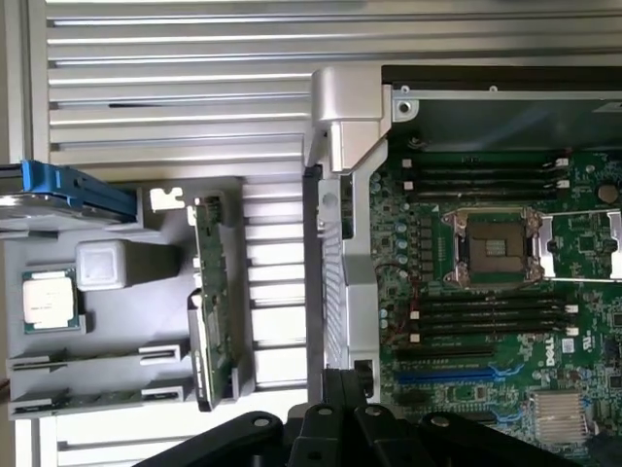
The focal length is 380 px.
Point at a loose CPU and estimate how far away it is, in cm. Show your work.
Pixel: (48, 300)
Edge pixels: (49, 270), (54, 330)
Apparent size = √((54 - 49)² + (330 - 270)²) = 60 px
True size ≈ 5.3 cm
Distance = focal length · true size / apparent size = 380 · 5.3 / 60 = 33.6 cm
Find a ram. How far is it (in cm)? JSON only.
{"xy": [97, 400], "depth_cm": 34.3}
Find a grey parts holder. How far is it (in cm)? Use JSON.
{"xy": [117, 341], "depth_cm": 34.9}
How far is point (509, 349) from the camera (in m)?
0.358
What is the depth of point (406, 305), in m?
0.353
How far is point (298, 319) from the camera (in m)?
0.367
